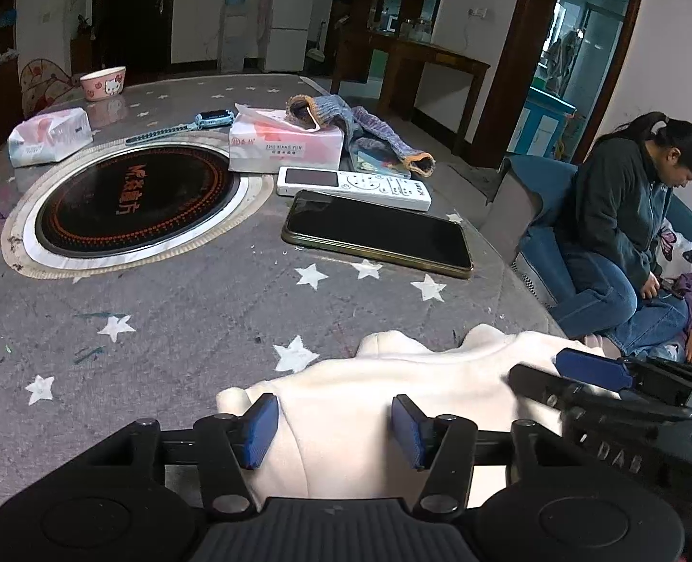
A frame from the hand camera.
1. In this image, is the round cooktop at (137, 201) over 100 mm away from the camera? Return a boolean.
True
2. In this image, is the seated person at (622, 227) over 400 mm away from the camera? Return a boolean.
True
3. In this image, is the white remote at (353, 187) over 570 mm away from the camera? Return a boolean.
False
4. In this image, is the pink bowl at (103, 83) over 930 mm away from the camera? Return a boolean.
False
5. In this image, is point (538, 335) over 400 mm away from the camera? Return a boolean.
False
6. In this image, is the tissue box at (285, 143) over 700 mm away from the camera? Return a boolean.
False
7. Kindly provide the distance between the seated person at (622, 227) and the round cooktop at (137, 201). Roughly is fine.
Around 1148 mm
8. Which one is farther, camera-wise: point (260, 351) or the black phone at (377, 234)?
The black phone at (377, 234)
